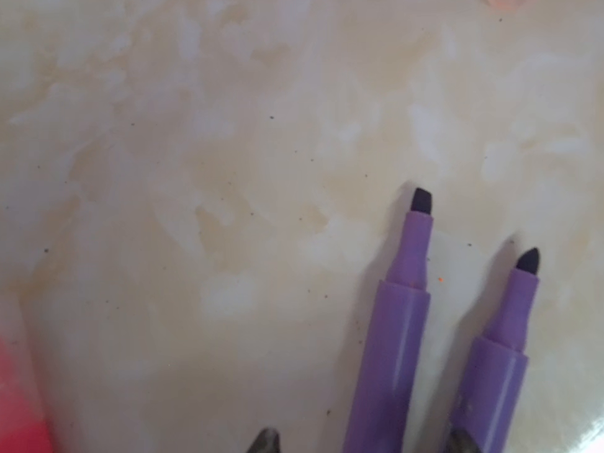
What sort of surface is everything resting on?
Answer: A pale, marbled surface
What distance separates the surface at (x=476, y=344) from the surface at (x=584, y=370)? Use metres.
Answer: 0.034
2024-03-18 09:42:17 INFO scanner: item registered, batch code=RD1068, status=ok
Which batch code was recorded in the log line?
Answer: The batch code recorded is RD1068.
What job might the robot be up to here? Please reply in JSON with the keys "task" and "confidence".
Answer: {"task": "handling or picking up uncapped markers", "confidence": "medium"}
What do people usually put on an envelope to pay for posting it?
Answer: A postage stamp
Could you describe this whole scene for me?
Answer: Two purple markers with dark, exposed tips lie side by side on a cream-coloured marbled surface dotted with small dark specks. Something red and pinkish shows at the lower left edge, and dark tips, probably the gripper's, poke in at the bottom. A bit of something orange-pink is just visible at the top right.
